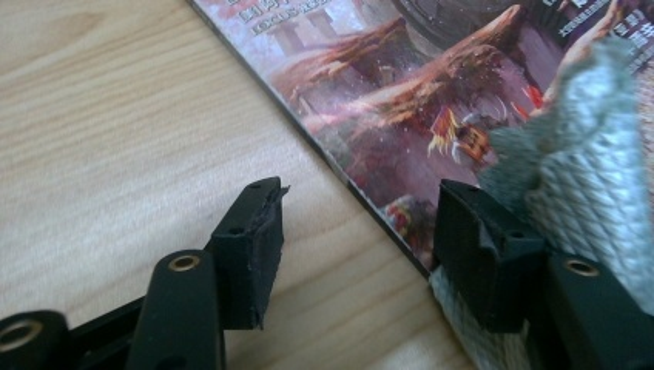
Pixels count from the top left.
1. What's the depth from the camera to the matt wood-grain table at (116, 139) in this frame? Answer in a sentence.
The estimated depth of the matt wood-grain table at (116, 139) from the camera is 4.3 inches.
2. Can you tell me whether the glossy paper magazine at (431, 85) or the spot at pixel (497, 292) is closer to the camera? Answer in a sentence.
In the comparison between the glossy paper magazine at (431, 85) and the spot at pixel (497, 292), the closer to the camera is the spot at pixel (497, 292).
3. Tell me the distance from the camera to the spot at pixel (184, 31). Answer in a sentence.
The distance between the lens and the spot at pixel (184, 31) is 5.1 inches.
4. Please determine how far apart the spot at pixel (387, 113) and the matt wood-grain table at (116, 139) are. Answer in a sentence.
A string stretched from the spot at pixel (387, 113) to the matt wood-grain table at (116, 139) would measure 3.7 inches.
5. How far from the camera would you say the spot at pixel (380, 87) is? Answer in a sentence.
Judging by eye, the spot at pixel (380, 87) is 5.1 inches from the camera.
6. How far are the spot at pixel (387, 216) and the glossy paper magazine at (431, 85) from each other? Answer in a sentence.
The Euclidean distance from the spot at pixel (387, 216) to the glossy paper magazine at (431, 85) measures 2.3 inches.
